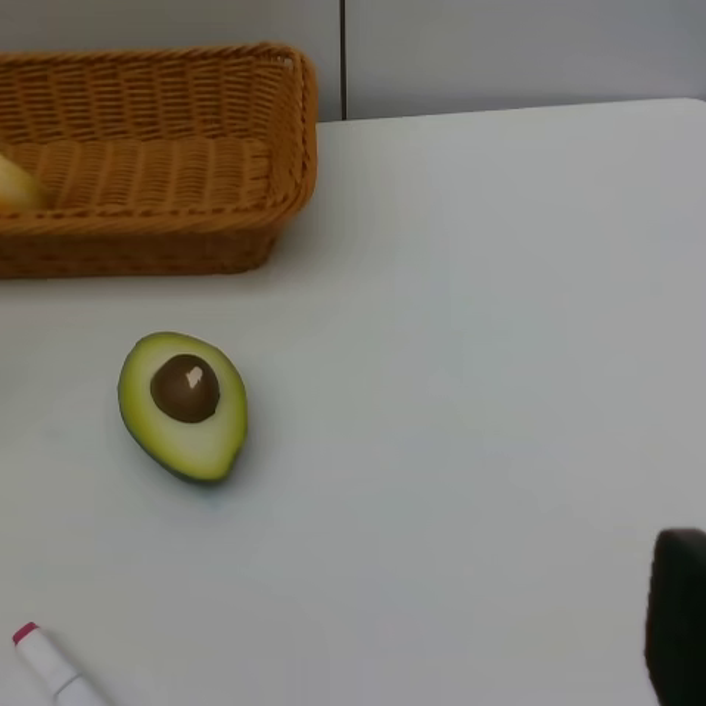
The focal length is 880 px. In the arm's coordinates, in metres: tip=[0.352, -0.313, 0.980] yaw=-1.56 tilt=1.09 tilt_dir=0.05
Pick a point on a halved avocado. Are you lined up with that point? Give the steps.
Halved avocado: at (184, 404)
Where the gripper would land, going straight down: below the image
Offset right in the image ≈ -0.071 m
Offset up in the image ≈ 0.212 m
Image right, in the arm's axes = (cos(yaw), sin(yaw)) = (cos(-1.56), sin(-1.56)) = (0.011, -1.000)
Image up, in the arm's axes = (-sin(yaw), cos(yaw)) = (1.000, 0.011)
Move = offset right · image right + offset up · image up = -0.071 · (0.011, -1.000) + 0.212 · (1.000, 0.011) = (0.211, 0.073) m
Target = tip + move = (0.352, -0.313) + (0.211, 0.073) = (0.563, -0.240) m
Distance to move = √(0.211² + 0.073²) = 0.223 m
Lined up (within 0.02 m)? 0.223 ≥ 0.02, so no
